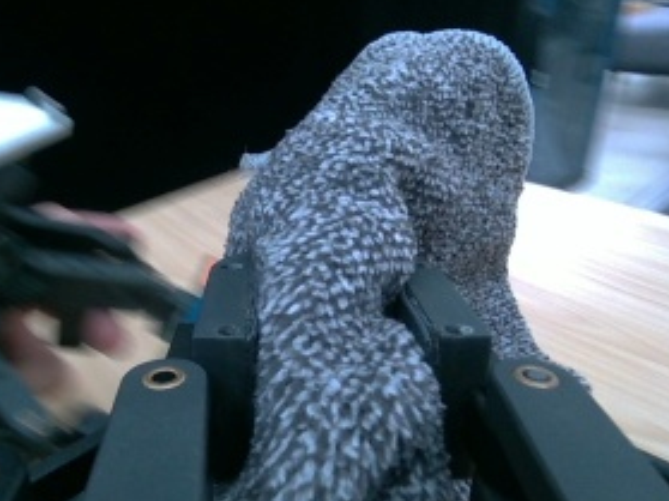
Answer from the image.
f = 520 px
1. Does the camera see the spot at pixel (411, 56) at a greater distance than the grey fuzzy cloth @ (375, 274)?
Yes
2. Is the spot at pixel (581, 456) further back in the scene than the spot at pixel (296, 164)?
No
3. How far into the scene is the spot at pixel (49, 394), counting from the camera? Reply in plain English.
The depth is 21.1 centimetres.
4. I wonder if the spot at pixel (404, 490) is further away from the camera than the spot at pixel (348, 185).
No
